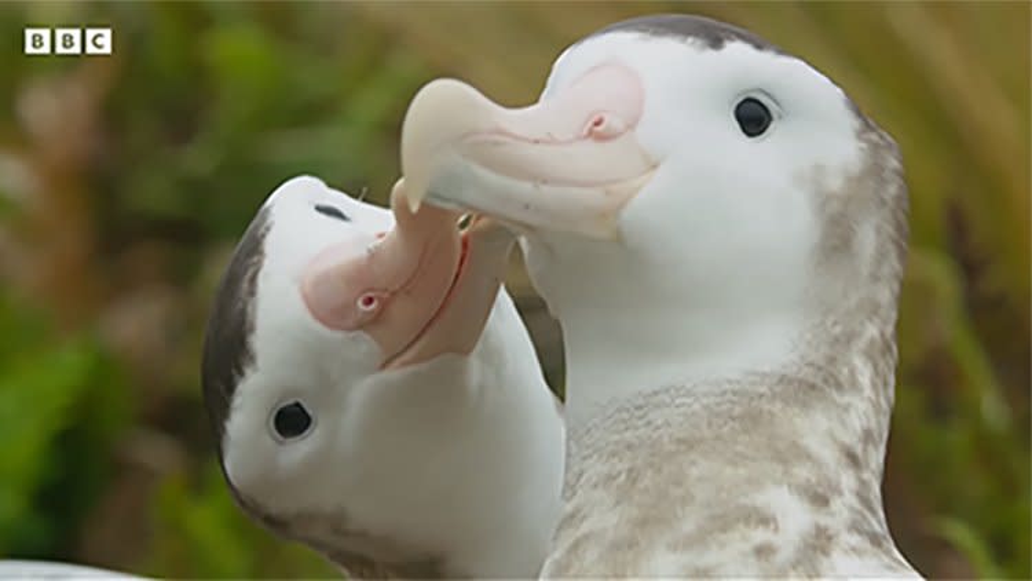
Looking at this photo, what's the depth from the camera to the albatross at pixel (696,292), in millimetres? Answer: 1359
